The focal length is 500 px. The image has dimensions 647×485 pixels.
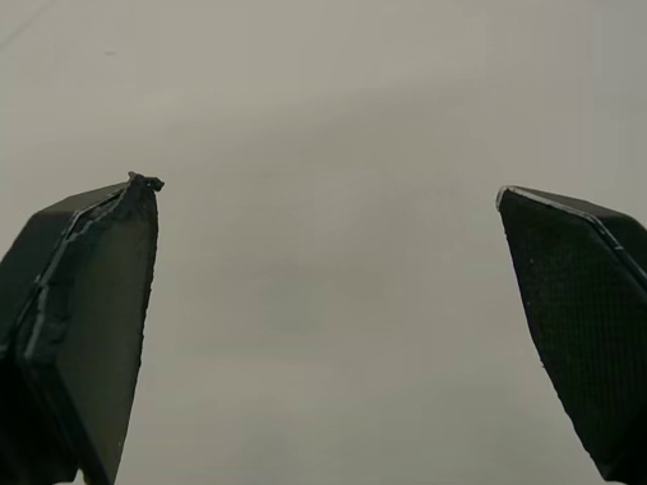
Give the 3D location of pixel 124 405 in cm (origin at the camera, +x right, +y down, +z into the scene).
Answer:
(-3.0, 2.5, 7.5)

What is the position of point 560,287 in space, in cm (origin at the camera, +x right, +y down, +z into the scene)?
(3.7, 0.7, 8.0)

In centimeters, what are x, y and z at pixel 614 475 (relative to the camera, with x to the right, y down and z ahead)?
(4.0, 3.2, 6.9)

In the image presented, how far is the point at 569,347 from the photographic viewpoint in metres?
0.078

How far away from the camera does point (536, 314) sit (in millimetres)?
88

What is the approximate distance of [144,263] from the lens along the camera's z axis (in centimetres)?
8.8

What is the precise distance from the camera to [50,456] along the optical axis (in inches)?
2.42

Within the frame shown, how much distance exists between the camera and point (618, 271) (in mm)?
66

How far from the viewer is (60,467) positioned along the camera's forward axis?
0.208 ft

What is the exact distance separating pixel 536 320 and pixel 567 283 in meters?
0.013

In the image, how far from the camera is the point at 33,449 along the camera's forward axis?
5.9 cm

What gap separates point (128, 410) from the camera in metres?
0.078

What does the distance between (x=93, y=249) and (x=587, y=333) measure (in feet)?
0.229

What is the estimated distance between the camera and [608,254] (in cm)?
6.8
